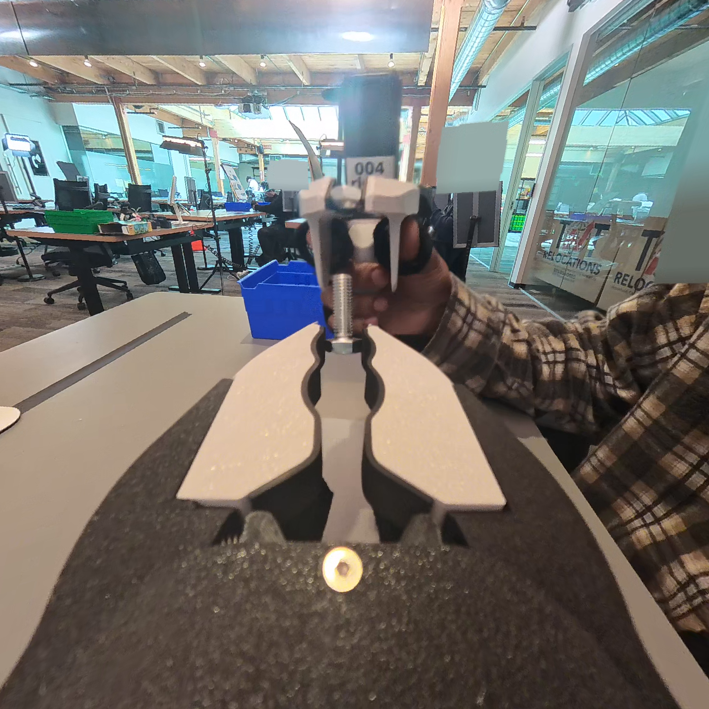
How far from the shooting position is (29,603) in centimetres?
18.6

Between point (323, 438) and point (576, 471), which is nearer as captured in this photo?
point (323, 438)

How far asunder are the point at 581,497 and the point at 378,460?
302 millimetres

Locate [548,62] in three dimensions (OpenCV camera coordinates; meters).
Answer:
(2.161, -3.286, 3.596)

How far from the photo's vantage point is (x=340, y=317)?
126 millimetres

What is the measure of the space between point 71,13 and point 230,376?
18.770ft

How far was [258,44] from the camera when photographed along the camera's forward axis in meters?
3.438

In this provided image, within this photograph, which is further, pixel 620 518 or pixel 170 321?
pixel 170 321

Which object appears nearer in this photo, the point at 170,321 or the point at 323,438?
the point at 323,438

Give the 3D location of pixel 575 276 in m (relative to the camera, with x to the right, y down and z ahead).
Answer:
(2.291, -0.809, 3.355)

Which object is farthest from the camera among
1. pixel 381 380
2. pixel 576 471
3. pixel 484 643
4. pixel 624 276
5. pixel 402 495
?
pixel 624 276

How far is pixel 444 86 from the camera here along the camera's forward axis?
3.238 meters

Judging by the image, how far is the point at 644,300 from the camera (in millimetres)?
331

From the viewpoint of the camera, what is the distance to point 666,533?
0.881 feet

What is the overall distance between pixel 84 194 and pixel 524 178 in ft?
18.492

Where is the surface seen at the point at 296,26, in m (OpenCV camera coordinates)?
(-0.627, -3.474, 3.305)

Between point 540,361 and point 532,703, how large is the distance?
0.354 meters

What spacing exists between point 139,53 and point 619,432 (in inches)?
219.44

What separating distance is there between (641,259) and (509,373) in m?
3.182

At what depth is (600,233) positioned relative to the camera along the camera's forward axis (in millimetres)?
3135

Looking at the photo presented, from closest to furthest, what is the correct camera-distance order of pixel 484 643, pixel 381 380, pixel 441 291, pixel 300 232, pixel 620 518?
1. pixel 484 643
2. pixel 381 380
3. pixel 300 232
4. pixel 441 291
5. pixel 620 518

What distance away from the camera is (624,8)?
8.525ft

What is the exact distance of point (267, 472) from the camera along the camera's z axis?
2.66 inches
